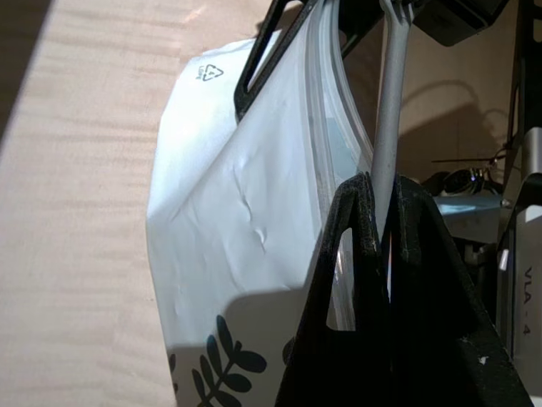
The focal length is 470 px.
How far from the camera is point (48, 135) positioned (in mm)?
277

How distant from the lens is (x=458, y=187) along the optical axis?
0.576 m

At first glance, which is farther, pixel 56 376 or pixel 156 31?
pixel 156 31

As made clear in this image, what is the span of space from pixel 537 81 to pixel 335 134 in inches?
17.27

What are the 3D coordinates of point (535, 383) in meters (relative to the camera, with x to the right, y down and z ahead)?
(0.218, 0.150, 0.355)

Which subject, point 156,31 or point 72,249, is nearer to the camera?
point 72,249

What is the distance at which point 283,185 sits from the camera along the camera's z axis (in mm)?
144

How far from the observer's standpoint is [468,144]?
1.115 m

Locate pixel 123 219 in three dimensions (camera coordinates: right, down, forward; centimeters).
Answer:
(-7.8, 0.8, 26.4)

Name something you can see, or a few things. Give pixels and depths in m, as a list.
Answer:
- bag (233,207): 0.157 m

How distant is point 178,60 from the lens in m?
0.294

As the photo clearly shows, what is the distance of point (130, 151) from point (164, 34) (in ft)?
0.261

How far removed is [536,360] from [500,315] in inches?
3.04

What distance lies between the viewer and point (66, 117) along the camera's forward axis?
0.280 meters

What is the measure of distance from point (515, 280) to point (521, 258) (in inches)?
0.87

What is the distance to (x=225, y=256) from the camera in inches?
6.29

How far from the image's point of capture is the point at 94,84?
0.287m

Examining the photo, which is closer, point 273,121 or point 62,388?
point 273,121
